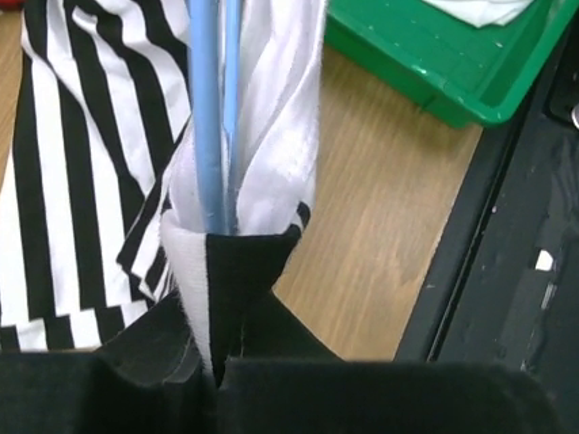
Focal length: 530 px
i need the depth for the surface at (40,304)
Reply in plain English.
37.7 cm from the camera.
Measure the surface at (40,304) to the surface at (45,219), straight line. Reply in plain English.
Roughly 6.3 cm in a straight line.
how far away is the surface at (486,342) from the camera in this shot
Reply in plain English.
The surface at (486,342) sits about 42.2 cm away.
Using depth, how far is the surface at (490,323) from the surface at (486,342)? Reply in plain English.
Around 1.5 cm, point to point.
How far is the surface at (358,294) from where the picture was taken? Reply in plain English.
I'd say 41.5 cm.
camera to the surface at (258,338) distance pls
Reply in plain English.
About 8.5 cm from the camera.
